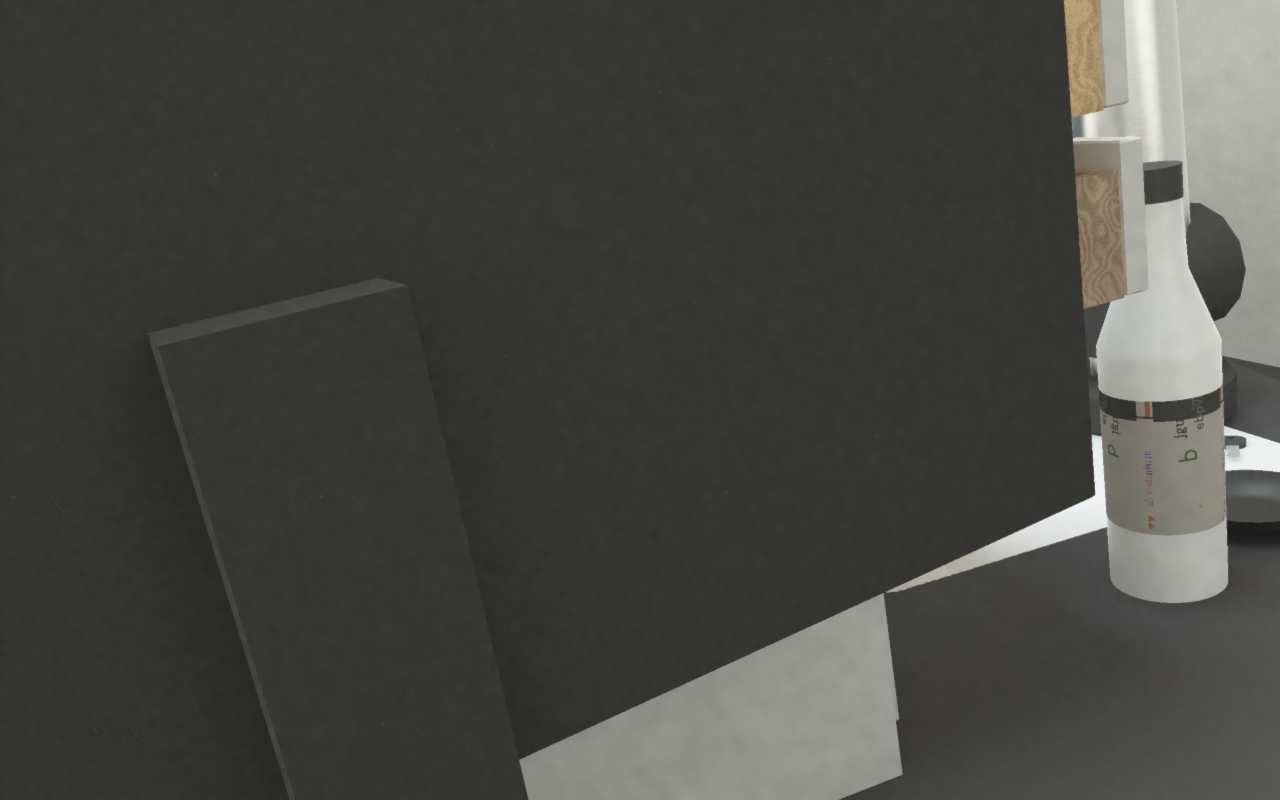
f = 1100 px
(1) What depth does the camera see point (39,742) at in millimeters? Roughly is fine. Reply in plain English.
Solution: Roughly 257 mm.
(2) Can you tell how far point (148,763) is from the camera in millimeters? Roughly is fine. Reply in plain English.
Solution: I'd say 269 mm.
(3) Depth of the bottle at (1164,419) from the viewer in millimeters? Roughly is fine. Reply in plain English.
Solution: Somewhere near 564 mm.
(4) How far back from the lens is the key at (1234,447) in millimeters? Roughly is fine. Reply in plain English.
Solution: That's 766 mm.
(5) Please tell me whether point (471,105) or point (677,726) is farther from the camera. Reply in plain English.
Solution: Point (677,726) is further away.
